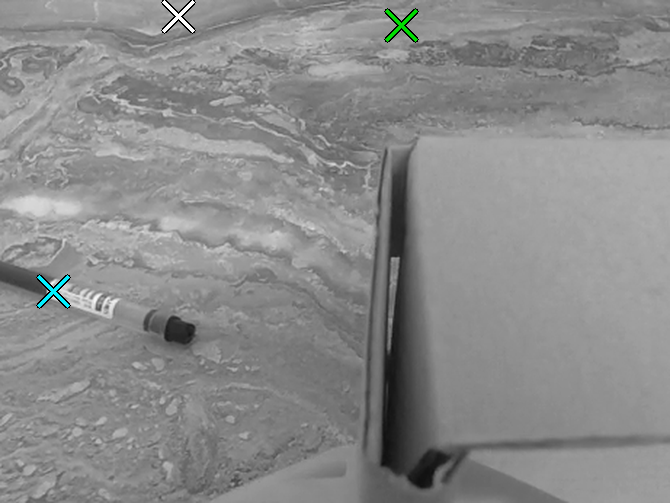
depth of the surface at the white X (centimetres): 34.6
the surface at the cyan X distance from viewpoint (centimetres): 20.6
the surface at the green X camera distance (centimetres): 33.2
